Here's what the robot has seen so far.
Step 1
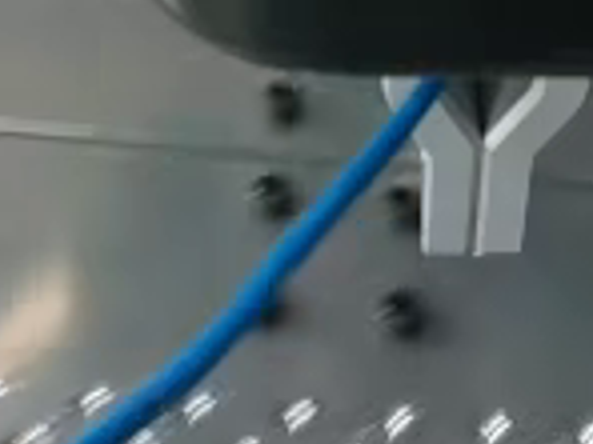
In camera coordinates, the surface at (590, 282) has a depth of 27.0 cm.
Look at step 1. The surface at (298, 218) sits 27.6 cm from the camera.
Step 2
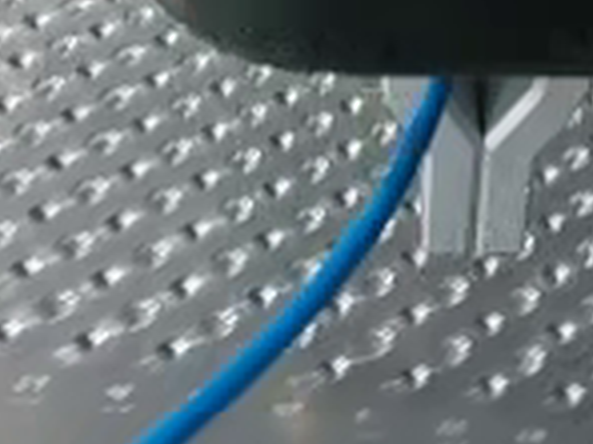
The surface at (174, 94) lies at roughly 36.8 cm from the camera.
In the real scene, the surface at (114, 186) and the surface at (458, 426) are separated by 11.6 cm, point to point.
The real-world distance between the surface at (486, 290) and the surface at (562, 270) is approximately 2.5 cm.
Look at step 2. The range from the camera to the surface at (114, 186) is 33.9 cm.
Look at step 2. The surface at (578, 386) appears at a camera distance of 30.7 cm.
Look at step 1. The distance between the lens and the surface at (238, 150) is 28.9 cm.
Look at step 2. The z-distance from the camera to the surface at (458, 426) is 29.5 cm.
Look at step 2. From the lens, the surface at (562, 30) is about 8.3 cm away.
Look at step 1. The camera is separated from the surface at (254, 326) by 25.8 cm.
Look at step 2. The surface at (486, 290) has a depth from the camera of 32.7 cm.
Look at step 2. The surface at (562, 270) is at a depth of 33.5 cm.
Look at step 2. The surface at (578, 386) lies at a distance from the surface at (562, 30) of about 23.6 cm.
